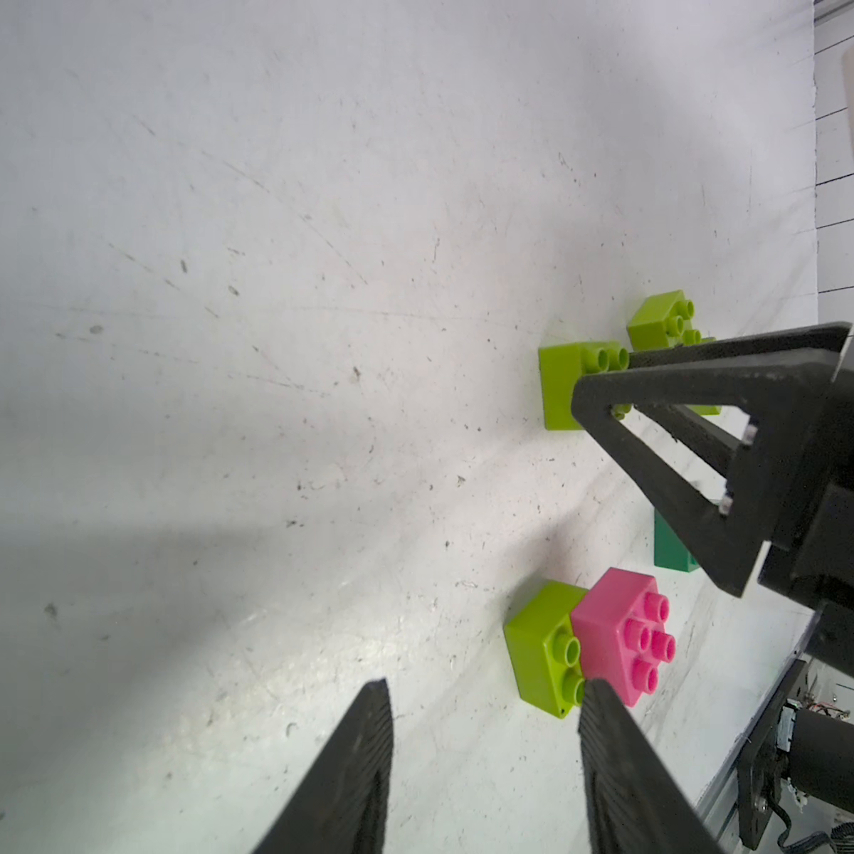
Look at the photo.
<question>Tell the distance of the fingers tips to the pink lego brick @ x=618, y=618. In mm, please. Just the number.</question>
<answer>86</answer>
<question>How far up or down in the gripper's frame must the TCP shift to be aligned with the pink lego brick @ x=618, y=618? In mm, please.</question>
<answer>down by 40</answer>
